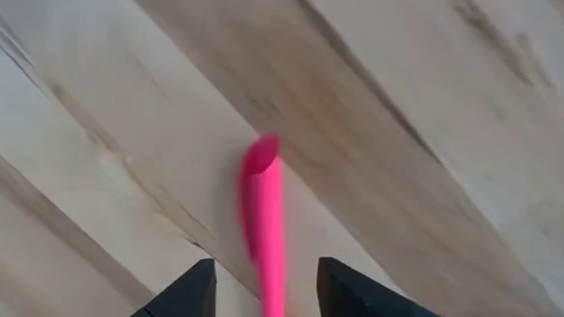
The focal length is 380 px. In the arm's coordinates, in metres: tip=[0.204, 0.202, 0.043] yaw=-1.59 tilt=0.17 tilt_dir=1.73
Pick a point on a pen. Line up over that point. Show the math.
Pen: at (263, 266)
Spot straight below the gripper: (283, 208)
Offset right in the image ≈ -0.007 m
Offset up in the image ≈ -0.027 m
Image right, in the arm's axes = (cos(yaw), sin(yaw)) = (cos(-1.59), sin(-1.59)) = (-0.019, -1.000)
Image up, in the arm's axes = (-sin(yaw), cos(yaw)) = (1.000, -0.019)
Move = offset right * image right + offset up * image up = -0.007 * (-0.019, -1.000) + (-0.027) * (1.000, -0.019) = (-0.027, 0.008) m
Target = tip + move = (0.204, 0.202) + (-0.027, 0.008) = (0.177, 0.210) m
Distance to move = sqrt((-0.027)^2 + 0.008^2) = 0.028 m
Lined up before moving (within 0.02 m)? 0.028 >= 0.02, so no
